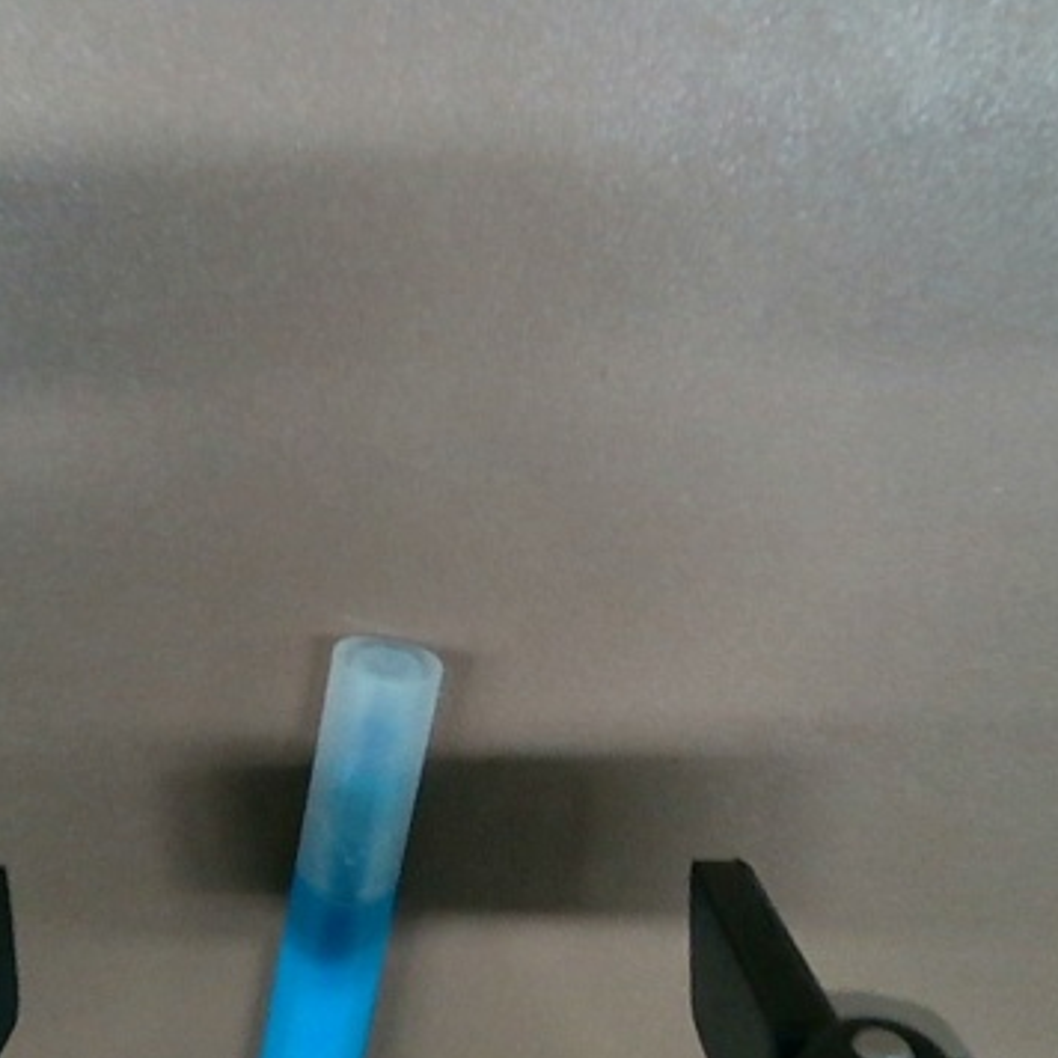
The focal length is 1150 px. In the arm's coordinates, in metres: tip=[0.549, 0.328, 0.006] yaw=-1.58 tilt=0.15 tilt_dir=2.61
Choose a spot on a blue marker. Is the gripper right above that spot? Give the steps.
Blue marker: pixel (343, 937)
Going straight down, the gripper lands at: (353, 884)
Offset right in the picture ≈ -0.001 m
Offset up in the picture ≈ -0.004 m
Picture right, in the arm's axes = (cos(yaw), sin(yaw)) = (cos(-1.58), sin(-1.58)) = (-0.009, -1.000)
Picture up, in the arm's axes = (-sin(yaw), cos(yaw)) = (1.000, -0.009)
Move = offset right × picture right + offset up × picture up = -0.001 × (-0.009, -1.000) + (-0.004) × (1.000, -0.009) = (-0.004, 0.001) m
Goal = tip + move = (0.549, 0.328) + (-0.004, 0.001) = (0.545, 0.329) m
Length of the move = √((-0.004)² + 0.001²) = 0.004 m
Lined up (within 0.02 m)? 0.004 < 0.02, so yes
